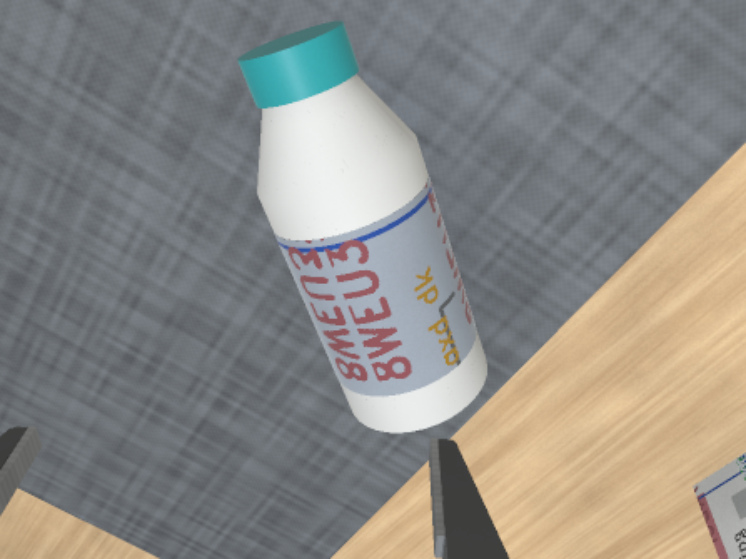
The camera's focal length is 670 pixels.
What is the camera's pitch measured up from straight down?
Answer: 32 degrees
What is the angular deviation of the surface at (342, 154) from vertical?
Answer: 55 degrees
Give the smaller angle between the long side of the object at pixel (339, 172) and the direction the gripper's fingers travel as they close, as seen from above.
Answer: 70 degrees
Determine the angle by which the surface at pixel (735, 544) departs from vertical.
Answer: 0 degrees
